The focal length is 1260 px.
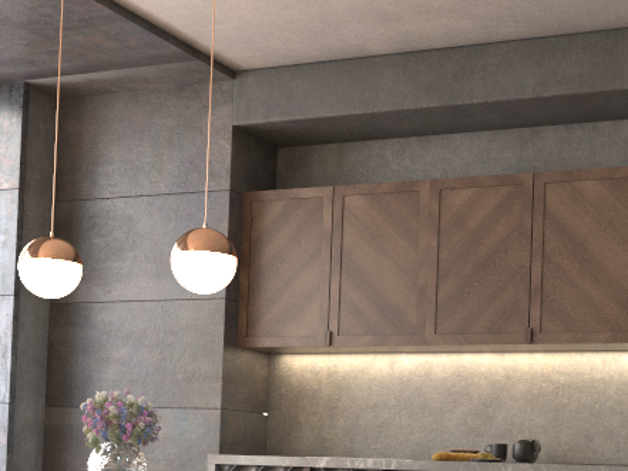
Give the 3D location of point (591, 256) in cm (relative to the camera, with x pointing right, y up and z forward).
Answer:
(136, -10, 614)

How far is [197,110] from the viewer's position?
23.8 feet

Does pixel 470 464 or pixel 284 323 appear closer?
pixel 470 464

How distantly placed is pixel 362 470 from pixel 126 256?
196 cm

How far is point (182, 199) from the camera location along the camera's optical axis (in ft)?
23.6

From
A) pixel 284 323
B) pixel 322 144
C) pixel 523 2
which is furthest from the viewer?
pixel 322 144

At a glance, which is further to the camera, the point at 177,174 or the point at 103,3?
the point at 177,174

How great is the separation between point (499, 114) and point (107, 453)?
2.98 metres

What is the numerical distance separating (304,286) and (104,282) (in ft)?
4.01

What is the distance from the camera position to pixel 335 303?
6762mm

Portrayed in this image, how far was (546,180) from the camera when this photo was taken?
6327 millimetres

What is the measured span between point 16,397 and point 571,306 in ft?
10.4

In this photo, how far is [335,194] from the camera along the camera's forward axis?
6887mm

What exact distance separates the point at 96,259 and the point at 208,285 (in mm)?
2924

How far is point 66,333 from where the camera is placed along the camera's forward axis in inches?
292

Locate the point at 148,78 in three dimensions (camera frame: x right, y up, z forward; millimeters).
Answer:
(-895, 839, 7245)

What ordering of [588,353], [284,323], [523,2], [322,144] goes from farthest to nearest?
1. [322,144]
2. [284,323]
3. [588,353]
4. [523,2]

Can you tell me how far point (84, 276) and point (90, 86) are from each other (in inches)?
42.1

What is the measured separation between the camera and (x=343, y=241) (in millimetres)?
6814

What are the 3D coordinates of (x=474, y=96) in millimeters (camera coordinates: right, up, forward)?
(811, 693, 6447)

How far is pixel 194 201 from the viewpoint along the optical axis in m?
7.14

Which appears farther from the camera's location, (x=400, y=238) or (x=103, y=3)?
(x=400, y=238)

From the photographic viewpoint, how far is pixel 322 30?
6.46m
